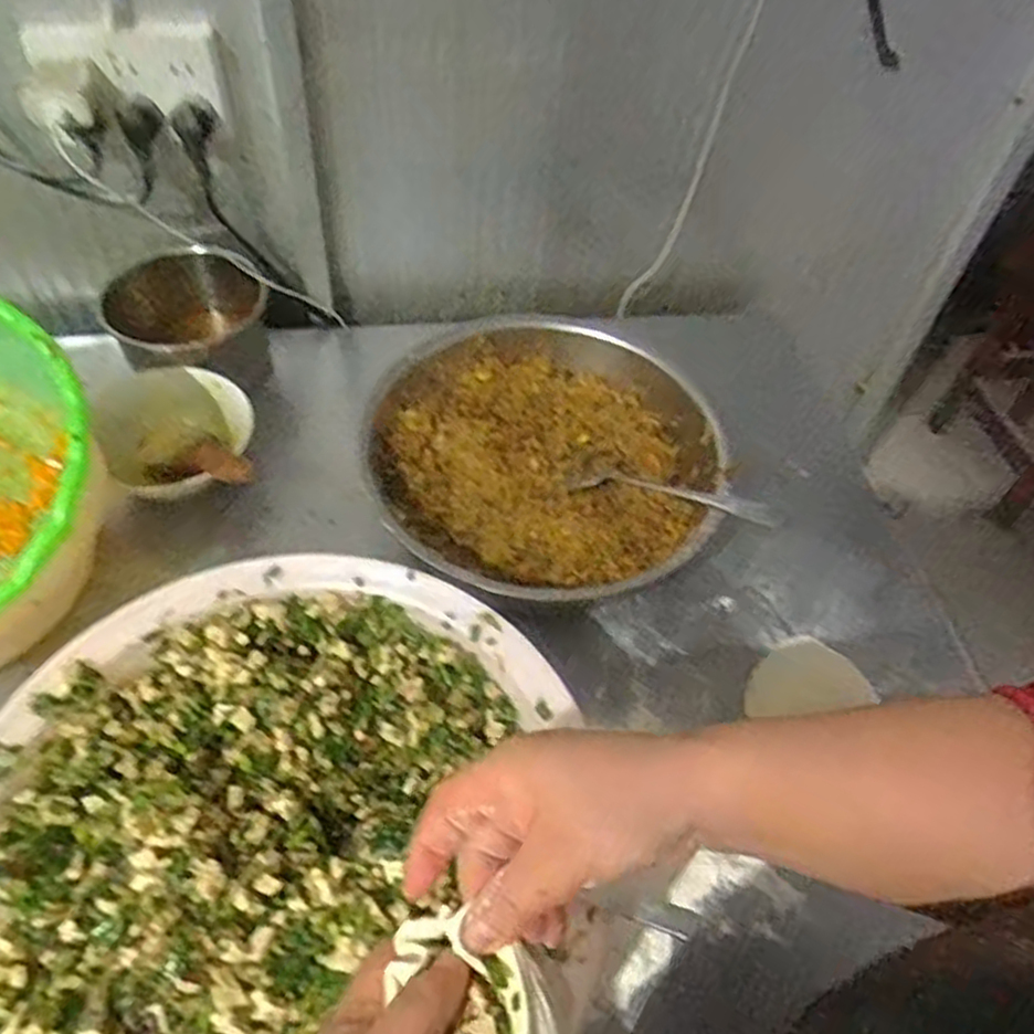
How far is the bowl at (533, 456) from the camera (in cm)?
70.0
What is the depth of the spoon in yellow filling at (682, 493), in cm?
66.3
